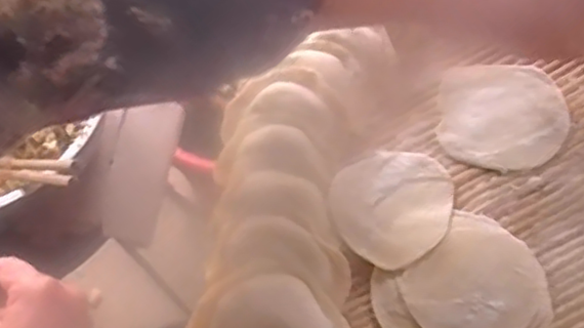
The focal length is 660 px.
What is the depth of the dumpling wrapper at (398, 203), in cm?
30.0
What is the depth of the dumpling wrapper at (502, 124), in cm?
31.9
